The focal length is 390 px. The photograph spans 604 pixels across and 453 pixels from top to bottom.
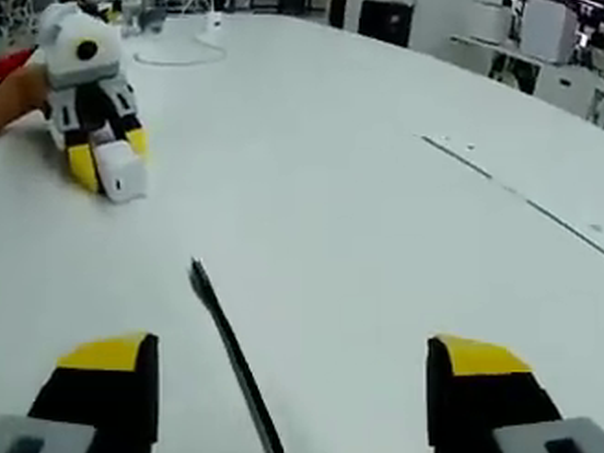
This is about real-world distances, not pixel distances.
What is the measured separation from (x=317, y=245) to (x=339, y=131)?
240 millimetres

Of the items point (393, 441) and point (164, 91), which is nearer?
point (393, 441)

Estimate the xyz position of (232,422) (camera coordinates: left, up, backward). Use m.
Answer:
(0.032, -0.096, -0.170)

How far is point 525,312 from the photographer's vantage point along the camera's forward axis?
24.6cm

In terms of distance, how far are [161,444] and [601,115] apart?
7.912 feet

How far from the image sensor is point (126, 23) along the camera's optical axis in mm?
958

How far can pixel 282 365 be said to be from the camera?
202 millimetres

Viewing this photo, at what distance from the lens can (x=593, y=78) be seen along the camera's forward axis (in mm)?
1727

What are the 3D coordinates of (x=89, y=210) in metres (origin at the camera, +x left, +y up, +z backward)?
(0.176, 0.008, -0.290)

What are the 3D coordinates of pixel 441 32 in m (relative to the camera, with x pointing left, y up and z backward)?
(-1.101, 1.472, -2.610)

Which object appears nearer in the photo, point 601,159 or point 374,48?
point 601,159

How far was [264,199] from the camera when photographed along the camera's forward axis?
337 mm

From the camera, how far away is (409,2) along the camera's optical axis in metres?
2.55

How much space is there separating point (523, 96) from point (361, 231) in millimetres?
854

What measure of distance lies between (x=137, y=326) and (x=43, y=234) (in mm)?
125

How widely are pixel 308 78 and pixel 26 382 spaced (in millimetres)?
678

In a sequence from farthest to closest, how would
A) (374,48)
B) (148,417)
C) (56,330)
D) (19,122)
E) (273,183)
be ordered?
(374,48), (19,122), (273,183), (56,330), (148,417)

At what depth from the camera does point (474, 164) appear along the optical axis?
44.7 centimetres

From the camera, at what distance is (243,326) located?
22.1cm

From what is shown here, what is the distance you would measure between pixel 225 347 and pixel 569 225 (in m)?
0.37

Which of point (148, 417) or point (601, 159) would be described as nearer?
point (148, 417)

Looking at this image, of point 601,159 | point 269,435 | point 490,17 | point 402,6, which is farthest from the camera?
point 402,6

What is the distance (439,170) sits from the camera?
1.400ft
